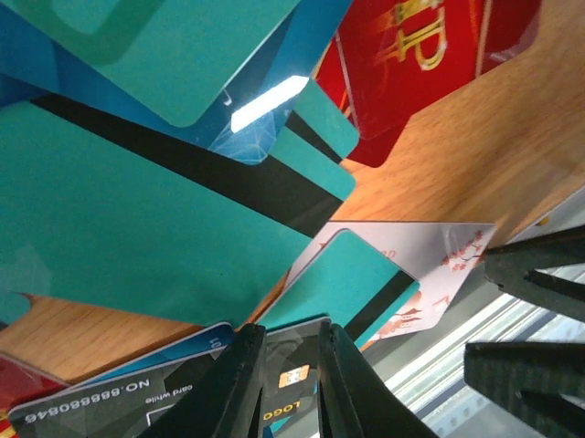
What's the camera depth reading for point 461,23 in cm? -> 7.7 centimetres.
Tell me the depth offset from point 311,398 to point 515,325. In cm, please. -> 6.2 centimetres.
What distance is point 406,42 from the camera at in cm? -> 7.3 centimetres.
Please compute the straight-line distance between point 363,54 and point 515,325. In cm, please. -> 19.6 centimetres.
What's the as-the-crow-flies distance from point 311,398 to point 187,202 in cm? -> 10.4 centimetres.
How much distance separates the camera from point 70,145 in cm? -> 5.6 centimetres.
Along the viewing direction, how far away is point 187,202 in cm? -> 7.1 centimetres.
